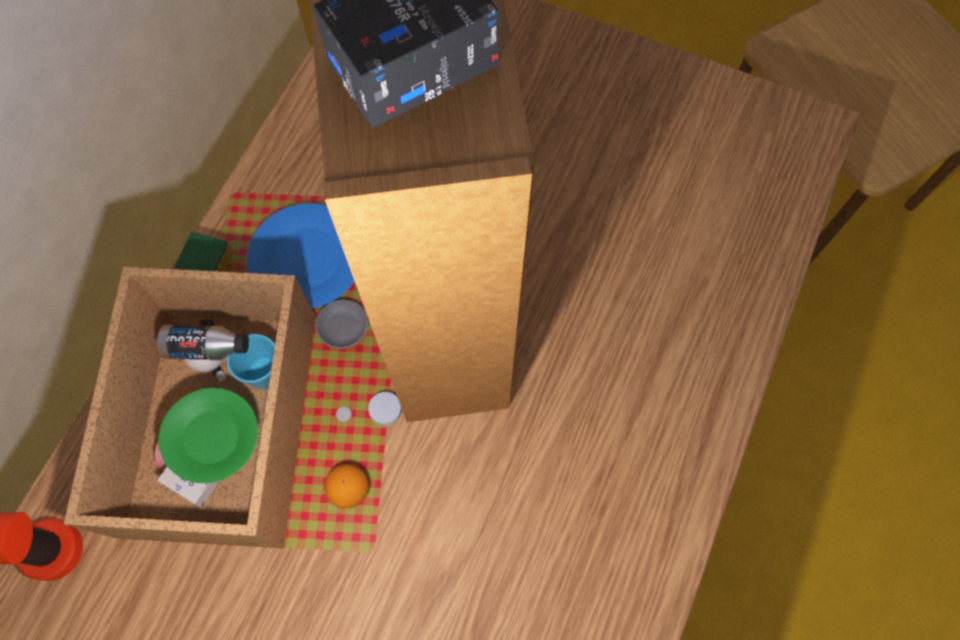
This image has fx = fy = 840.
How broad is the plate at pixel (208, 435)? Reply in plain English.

The width of the plate at pixel (208, 435) is 0.5 ft.

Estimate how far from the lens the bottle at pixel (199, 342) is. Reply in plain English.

The z-distance from the camera to the bottle at pixel (199, 342) is 4.1 ft.

